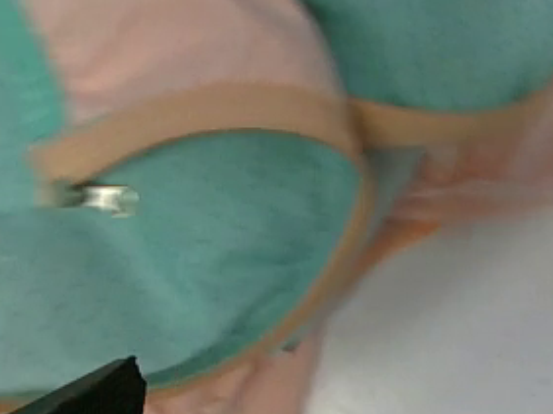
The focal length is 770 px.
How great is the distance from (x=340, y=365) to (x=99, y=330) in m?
0.102

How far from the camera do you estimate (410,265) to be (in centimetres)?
31.3

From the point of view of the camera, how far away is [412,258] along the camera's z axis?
31.3cm

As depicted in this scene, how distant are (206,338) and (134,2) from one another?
10.8 centimetres

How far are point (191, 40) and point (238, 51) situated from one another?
1.5 centimetres

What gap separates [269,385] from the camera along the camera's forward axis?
1.021 feet

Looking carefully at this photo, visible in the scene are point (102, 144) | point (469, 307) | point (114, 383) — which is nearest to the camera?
point (114, 383)

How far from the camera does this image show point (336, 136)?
0.239 m

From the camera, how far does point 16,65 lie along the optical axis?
27.0 centimetres

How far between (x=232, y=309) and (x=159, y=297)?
0.025 m

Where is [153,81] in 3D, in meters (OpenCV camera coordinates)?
(-0.036, -0.038, 0.247)

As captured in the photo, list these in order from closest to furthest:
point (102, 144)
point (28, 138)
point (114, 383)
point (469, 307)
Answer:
point (114, 383) → point (102, 144) → point (28, 138) → point (469, 307)

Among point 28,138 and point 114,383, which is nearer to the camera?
point 114,383

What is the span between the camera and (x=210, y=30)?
0.243m

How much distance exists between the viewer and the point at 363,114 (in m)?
0.247

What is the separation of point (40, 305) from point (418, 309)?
0.475 ft

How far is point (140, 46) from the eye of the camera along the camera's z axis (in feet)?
0.810

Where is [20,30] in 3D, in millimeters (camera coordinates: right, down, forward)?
(-79, -55, 262)

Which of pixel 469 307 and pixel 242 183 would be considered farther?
pixel 469 307

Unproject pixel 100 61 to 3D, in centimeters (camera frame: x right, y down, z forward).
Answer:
(-5.2, -4.4, 25.0)

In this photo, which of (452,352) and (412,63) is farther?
(452,352)

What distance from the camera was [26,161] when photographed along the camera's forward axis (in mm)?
280

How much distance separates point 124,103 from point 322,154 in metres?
0.063
